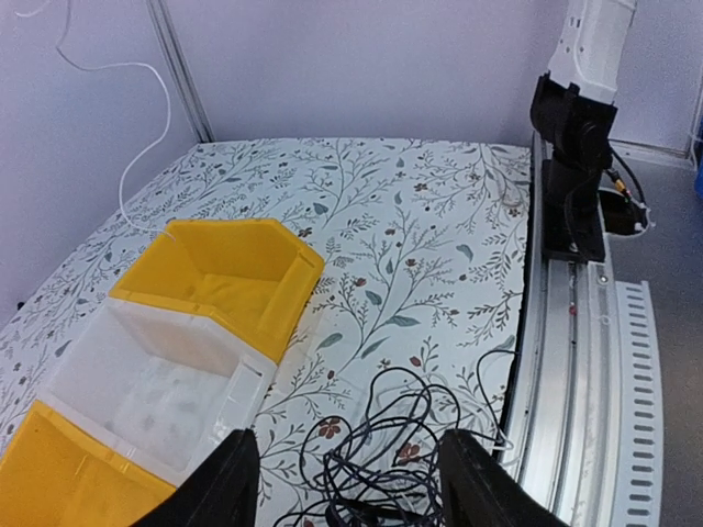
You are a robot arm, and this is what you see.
The spot at column 597, row 181 sits deeper in the scene than the spot at column 632, row 324, by 7.3 cm.
The spot at column 394, row 467 has a depth from the camera of 23.3 cm.
Looking through the camera, the spot at column 627, row 186 is about 40.0 cm away.
As the crow flies, the spot at column 336, row 238 to the spot at column 394, row 467 is 26.6 cm.
Between the spot at column 375, row 43 and the spot at column 336, row 238, the one lying at greater depth is the spot at column 375, row 43.
The scene depth at the spot at column 229, row 93 is 74.4 cm.
